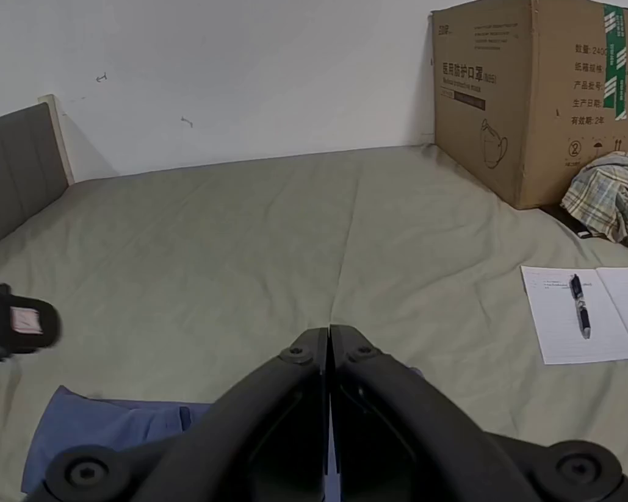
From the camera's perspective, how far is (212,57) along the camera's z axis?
103.8 cm

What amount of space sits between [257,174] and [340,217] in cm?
41.1

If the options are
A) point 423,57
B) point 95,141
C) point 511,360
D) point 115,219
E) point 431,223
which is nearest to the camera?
point 511,360

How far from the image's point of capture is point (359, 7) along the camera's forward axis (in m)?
0.954

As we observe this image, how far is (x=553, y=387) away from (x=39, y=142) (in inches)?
61.62

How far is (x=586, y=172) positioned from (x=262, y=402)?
32.66 inches

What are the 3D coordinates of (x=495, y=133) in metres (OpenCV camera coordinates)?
(0.455, -0.279, 0.749)

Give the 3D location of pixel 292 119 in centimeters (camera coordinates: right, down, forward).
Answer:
(-8.0, -46.1, 116.6)

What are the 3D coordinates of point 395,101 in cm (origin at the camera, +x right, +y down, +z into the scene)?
(29.2, -53.1, 113.9)

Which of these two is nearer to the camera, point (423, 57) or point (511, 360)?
point (511, 360)

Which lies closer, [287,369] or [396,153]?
[287,369]

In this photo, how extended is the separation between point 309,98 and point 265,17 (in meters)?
0.327

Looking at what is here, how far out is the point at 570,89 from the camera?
1.806 ft

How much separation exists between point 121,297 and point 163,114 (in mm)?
840

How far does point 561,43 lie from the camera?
49.9 cm

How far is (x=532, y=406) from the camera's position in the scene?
0.323 m

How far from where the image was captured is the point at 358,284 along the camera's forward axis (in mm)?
557

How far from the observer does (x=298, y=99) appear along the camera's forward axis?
112.9 centimetres

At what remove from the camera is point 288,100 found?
3.703ft

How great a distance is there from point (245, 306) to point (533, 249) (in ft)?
1.699

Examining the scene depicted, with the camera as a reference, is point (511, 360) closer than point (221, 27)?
Yes

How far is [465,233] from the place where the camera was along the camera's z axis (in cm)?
64.7

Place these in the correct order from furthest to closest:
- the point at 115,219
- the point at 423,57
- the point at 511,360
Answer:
the point at 423,57, the point at 115,219, the point at 511,360
